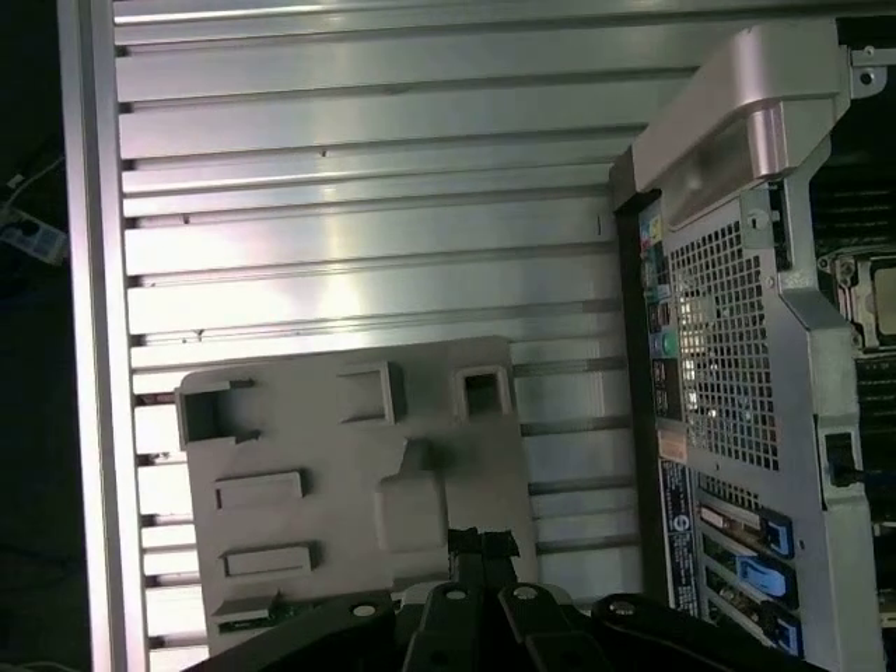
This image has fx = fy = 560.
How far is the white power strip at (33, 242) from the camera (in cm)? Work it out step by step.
Physical size ~ 7.3 cm
Opposite edges: (28, 254), (43, 223)
Size in pixels = sqrt((43 - 28)**2 + (254 - 223)**2) = 34 px
Distance = focal length * physical size / size in pixels = 560 * 7.3 / 34 = 120.2 cm
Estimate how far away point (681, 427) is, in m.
0.319
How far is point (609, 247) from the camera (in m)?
0.374
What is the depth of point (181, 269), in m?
0.368
